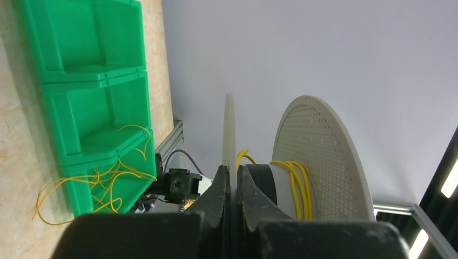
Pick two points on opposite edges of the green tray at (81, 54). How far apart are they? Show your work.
True size ≈ 17.7 cm
Edge pixels: (30, 41), (143, 37)
Size in pixels = √((143 - 30)² + (41 - 37)²) = 113 px
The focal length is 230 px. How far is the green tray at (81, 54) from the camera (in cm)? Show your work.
Depth = focal length · true size / size in pixels = 230 · 17.7 / 113 = 36.0 cm
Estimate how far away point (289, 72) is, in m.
0.765
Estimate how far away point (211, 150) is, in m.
0.954
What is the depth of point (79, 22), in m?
0.379
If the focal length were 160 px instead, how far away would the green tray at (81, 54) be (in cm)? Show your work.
Depth = focal length · true size / size in pixels = 160 · 17.7 / 113 = 25.1 cm
